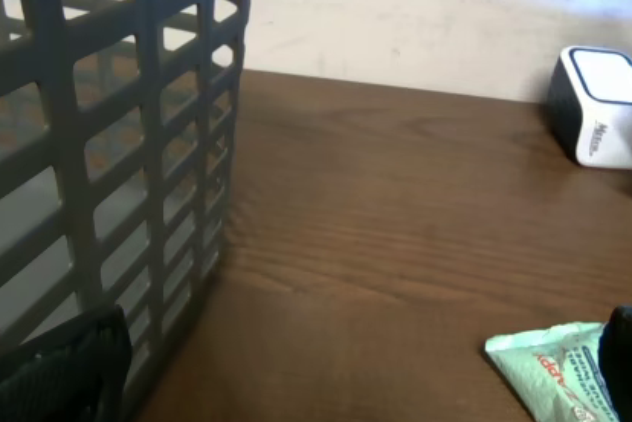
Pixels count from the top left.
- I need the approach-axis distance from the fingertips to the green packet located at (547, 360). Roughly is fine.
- 12cm.
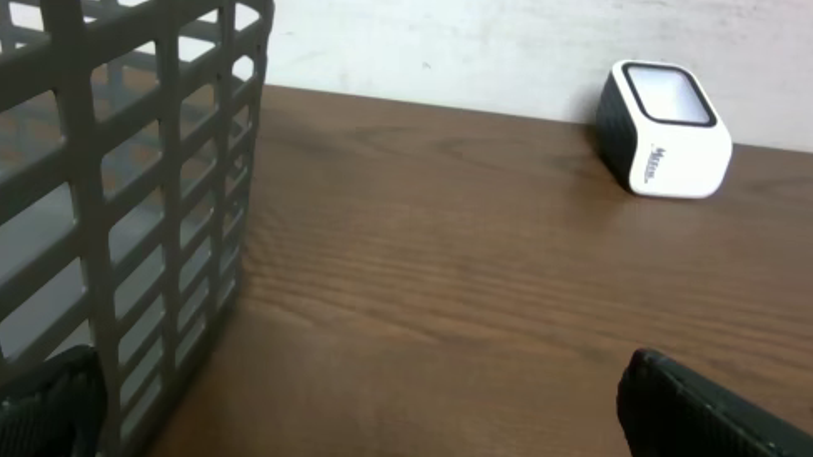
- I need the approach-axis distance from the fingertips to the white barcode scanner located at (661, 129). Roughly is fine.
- 36cm.
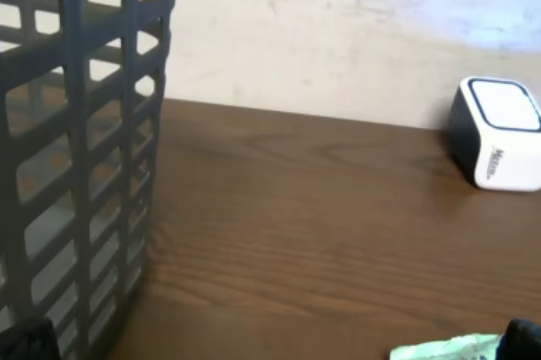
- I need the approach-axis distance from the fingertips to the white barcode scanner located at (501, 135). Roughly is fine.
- 37cm.
